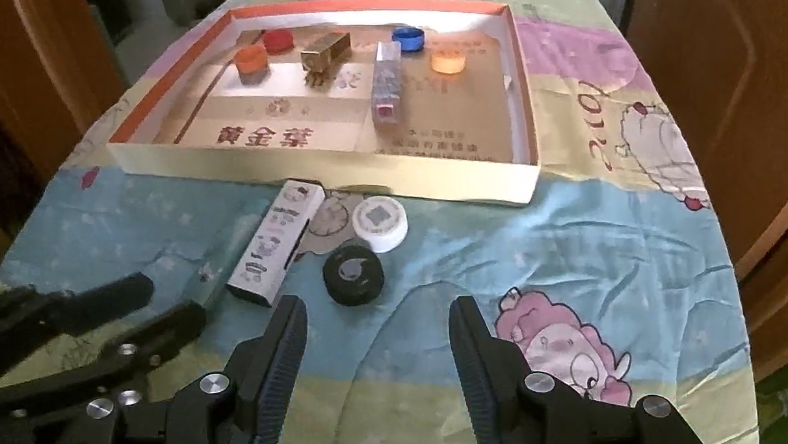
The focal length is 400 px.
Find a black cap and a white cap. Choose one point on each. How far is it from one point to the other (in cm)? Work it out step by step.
Black cap: pixel (353, 274), depth ≈ 19.2 cm
White cap: pixel (380, 222), depth ≈ 21.1 cm
Gap in the image plane ≈ 2.8 cm
Depth gap = 21.1 - 19.2 = 1.9 cm
Distance = sqrt(gap in the image plane^2 + depth gap^2) = sqrt(2.8^2 + 1.9^2) = 3.4 cm
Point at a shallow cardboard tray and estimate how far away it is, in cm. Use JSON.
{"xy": [324, 170], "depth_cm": 23.0}
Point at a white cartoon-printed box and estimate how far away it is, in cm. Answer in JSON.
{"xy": [278, 241], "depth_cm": 21.1}
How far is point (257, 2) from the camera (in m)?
0.485
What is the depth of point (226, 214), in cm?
23.8
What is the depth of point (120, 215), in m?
0.244
